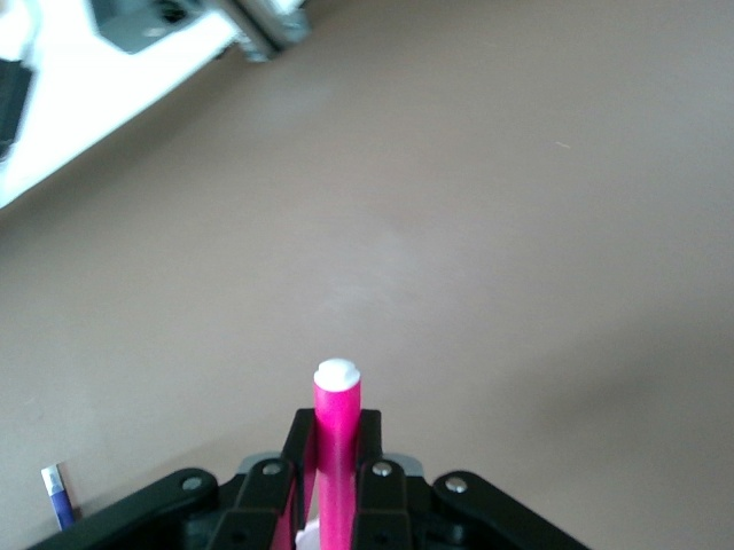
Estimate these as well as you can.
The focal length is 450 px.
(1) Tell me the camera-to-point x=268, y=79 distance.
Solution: 53.0 cm
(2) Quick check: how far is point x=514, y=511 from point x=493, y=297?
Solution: 36.1 cm
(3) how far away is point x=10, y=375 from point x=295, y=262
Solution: 46.5 cm
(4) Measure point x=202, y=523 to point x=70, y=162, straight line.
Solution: 66.6 cm
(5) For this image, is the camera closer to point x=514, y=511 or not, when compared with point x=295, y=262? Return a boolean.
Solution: True
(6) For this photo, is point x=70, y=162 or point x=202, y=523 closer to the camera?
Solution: Point x=202, y=523
